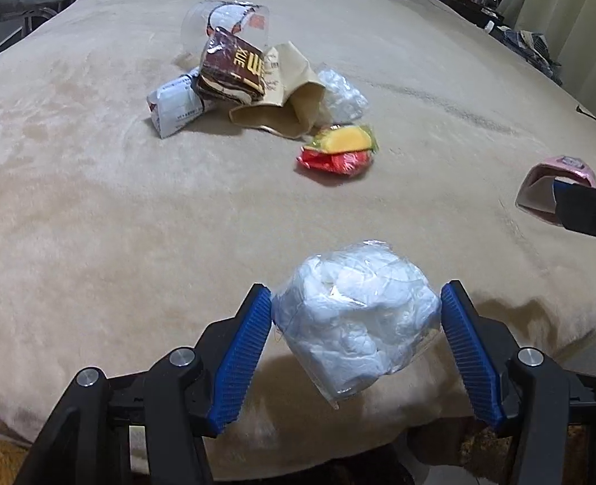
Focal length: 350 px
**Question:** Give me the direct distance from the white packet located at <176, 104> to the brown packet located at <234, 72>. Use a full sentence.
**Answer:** The 3D distance between the white packet located at <176, 104> and the brown packet located at <234, 72> comes to 5 cm.

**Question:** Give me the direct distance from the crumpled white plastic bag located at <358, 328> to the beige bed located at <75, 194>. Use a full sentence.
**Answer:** The 3D distance between the crumpled white plastic bag located at <358, 328> and the beige bed located at <75, 194> comes to 19 cm.

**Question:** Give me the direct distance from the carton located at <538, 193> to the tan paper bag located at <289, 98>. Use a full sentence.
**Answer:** The 3D distance between the carton located at <538, 193> and the tan paper bag located at <289, 98> comes to 20 cm.

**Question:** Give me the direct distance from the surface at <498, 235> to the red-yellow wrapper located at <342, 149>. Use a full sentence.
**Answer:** The 3D distance between the surface at <498, 235> and the red-yellow wrapper located at <342, 149> comes to 16 cm.

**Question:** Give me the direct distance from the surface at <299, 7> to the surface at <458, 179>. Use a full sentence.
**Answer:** The 3D distance between the surface at <299, 7> and the surface at <458, 179> comes to 50 cm.

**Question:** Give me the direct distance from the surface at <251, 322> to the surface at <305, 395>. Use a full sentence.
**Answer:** The 3D distance between the surface at <251, 322> and the surface at <305, 395> comes to 9 cm.

